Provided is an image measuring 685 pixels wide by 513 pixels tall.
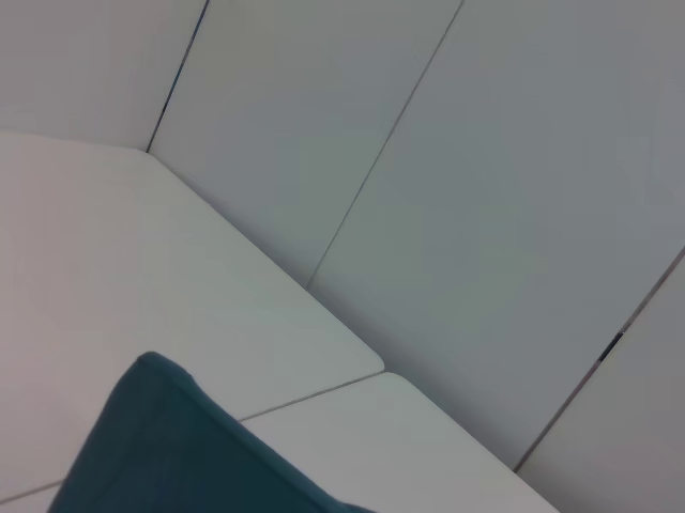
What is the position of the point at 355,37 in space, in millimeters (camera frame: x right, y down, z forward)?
(29, -317, 927)

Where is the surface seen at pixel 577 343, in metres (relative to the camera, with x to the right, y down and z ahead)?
(0.290, 0.099, 0.789)

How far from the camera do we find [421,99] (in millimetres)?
881

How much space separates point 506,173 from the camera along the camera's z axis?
82.5cm

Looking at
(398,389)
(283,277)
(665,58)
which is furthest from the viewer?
(283,277)

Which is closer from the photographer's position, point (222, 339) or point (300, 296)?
point (222, 339)

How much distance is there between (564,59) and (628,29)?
0.074 m

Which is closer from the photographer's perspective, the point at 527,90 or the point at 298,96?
the point at 527,90

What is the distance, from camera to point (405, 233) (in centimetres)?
90.5

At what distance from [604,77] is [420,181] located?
0.255 m

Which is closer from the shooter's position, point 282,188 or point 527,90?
point 527,90

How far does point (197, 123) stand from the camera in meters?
1.091

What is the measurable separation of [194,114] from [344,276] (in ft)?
1.273

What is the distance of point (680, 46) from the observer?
71.8 centimetres

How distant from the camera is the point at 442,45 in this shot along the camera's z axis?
861mm

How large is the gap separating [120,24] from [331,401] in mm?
641

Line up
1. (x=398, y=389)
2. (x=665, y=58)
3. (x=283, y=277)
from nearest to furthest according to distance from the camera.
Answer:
(x=665, y=58), (x=398, y=389), (x=283, y=277)

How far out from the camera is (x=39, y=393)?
538mm

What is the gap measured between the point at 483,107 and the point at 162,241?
45.8 cm

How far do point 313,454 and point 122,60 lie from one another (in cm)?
69.3

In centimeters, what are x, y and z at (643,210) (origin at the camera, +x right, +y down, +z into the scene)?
(34.8, -5.8, 74.5)

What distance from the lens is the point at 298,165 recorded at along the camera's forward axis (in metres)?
0.993

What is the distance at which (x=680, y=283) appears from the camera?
72.8cm
